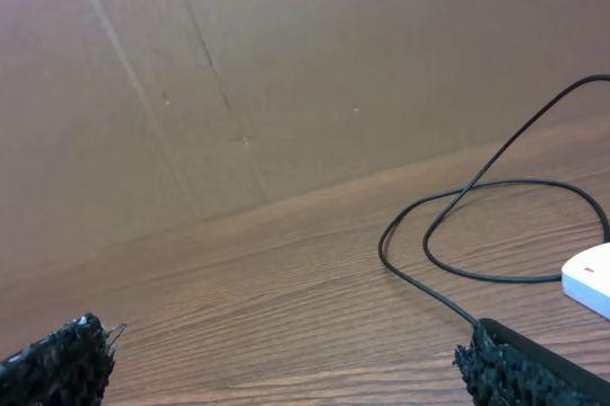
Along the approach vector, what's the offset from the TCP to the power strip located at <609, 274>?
0.15 metres ahead.
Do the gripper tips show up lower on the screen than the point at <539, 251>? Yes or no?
Yes.
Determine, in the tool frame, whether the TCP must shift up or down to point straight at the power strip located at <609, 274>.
Go down.
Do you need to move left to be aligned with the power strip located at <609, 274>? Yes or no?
no
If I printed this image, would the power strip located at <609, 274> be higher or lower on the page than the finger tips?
In the image, the power strip located at <609, 274> appears higher than the finger tips.
